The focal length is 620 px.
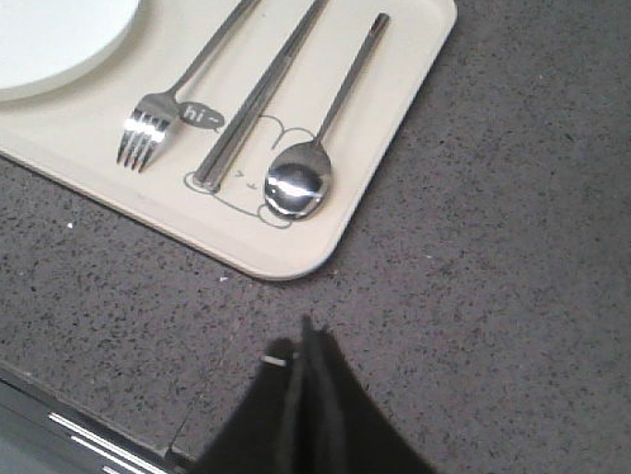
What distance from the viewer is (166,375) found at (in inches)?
11.70

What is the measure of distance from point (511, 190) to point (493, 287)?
6.7 centimetres

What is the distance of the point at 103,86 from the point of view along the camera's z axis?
1.242ft

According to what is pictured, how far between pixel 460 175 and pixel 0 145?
26.6cm

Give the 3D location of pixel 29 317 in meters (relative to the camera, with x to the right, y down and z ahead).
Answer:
(-0.140, 0.039, 0.303)

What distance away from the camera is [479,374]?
1.030 feet

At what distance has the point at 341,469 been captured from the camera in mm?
74

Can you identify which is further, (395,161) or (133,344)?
(395,161)

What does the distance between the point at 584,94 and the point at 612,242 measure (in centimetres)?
11.4

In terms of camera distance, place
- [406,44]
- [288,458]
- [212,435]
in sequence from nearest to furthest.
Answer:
[288,458]
[212,435]
[406,44]

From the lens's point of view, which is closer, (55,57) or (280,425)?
(280,425)

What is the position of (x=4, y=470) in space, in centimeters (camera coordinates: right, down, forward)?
(-48.2, 36.1, 97.2)

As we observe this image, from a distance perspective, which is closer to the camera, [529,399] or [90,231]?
[529,399]

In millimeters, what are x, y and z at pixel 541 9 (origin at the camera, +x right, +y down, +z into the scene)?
(165, -167, 460)

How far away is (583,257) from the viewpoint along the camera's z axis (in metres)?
0.354

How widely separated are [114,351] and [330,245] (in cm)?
11.9

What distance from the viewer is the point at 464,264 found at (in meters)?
0.344

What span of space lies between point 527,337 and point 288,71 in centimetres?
21.6

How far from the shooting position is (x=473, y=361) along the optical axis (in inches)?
12.46

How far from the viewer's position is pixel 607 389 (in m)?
0.317

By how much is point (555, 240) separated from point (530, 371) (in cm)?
8.2

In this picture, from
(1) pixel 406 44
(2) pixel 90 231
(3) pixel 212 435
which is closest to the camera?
(3) pixel 212 435

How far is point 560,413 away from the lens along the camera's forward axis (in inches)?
12.15
